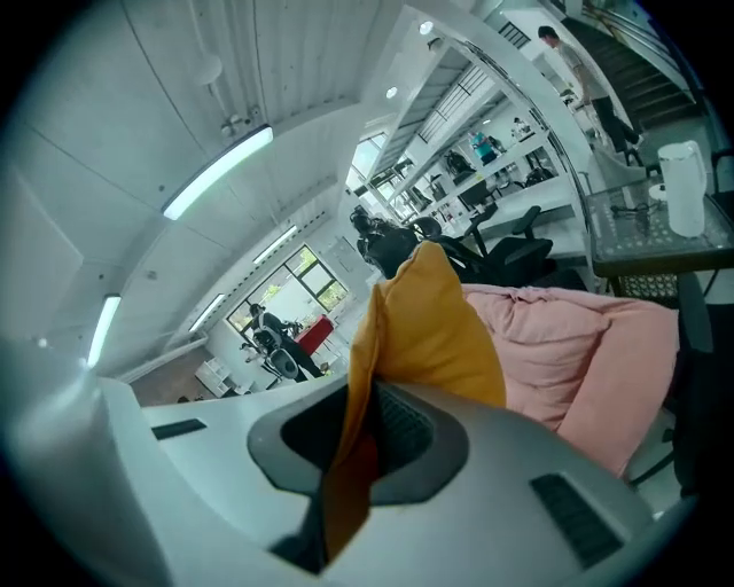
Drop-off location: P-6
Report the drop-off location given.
P-6
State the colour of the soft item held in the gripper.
It is mustard yellow.
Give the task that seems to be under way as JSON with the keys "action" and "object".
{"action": "picking up or moving", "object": "cushion"}
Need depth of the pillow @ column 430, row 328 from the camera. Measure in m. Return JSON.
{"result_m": 0.10}
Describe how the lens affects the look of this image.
The view is strongly curved like a fisheye, with dark corners around the frame.
